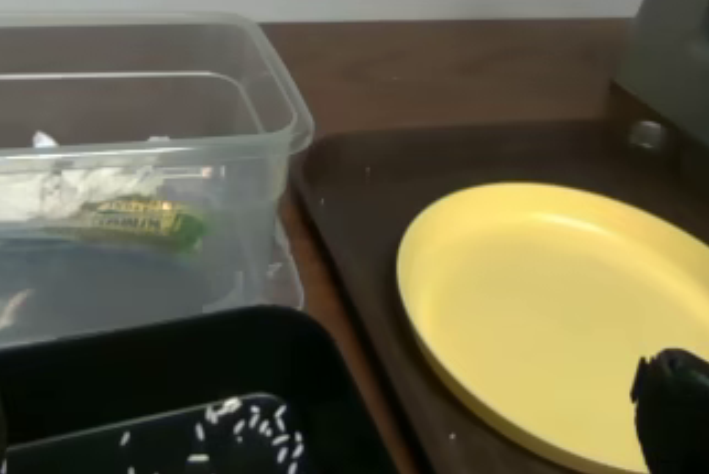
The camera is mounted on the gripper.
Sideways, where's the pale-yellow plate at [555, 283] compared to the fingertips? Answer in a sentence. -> Lining my fingers up with the pale-yellow plate at [555, 283] takes a sideways move of 0.125 m right.
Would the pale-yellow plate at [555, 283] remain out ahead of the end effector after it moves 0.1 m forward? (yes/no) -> Yes
